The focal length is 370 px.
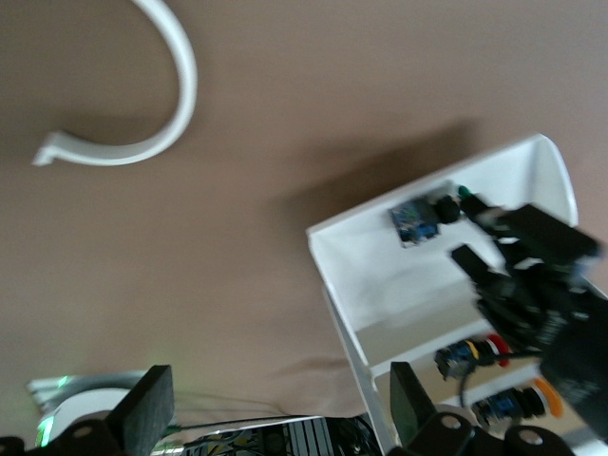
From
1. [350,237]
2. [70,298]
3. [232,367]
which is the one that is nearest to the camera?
[350,237]

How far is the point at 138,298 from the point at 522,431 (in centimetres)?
48.2

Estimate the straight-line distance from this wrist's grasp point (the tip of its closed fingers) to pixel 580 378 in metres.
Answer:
0.221

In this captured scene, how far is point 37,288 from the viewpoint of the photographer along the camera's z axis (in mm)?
439

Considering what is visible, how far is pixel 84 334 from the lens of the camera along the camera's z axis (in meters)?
0.506

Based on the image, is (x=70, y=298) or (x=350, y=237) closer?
(x=350, y=237)

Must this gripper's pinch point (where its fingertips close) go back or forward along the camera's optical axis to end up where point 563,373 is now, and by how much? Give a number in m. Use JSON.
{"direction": "forward", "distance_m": 0.098}

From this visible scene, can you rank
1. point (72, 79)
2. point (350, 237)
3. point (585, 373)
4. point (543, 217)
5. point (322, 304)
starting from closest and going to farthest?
point (585, 373), point (543, 217), point (72, 79), point (350, 237), point (322, 304)

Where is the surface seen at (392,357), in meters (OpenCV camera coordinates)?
(0.101, 0.147, 0.430)

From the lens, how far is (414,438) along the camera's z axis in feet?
0.318

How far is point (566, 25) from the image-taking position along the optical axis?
377 mm

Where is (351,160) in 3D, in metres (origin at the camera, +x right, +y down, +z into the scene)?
(0.051, -0.083, 0.423)

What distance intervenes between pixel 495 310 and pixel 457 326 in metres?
0.118

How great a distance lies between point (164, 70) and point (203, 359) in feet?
1.488

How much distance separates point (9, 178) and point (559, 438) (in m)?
0.446

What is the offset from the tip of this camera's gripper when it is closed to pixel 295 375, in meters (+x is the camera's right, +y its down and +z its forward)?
(-0.011, 0.213, 0.541)

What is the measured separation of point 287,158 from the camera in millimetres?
404

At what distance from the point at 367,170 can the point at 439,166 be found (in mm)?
97

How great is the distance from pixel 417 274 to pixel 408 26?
0.279 meters

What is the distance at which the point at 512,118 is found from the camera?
0.436m

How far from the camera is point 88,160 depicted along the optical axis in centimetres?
33.7

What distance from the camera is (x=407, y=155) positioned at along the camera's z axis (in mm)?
437

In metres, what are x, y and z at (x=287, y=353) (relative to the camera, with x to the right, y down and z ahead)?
(-0.035, 0.215, 0.650)

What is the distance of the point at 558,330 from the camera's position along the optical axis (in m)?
0.269

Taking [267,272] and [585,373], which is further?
[267,272]

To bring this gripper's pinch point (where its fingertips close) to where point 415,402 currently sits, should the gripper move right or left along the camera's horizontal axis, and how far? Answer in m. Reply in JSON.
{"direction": "right", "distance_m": 0.045}
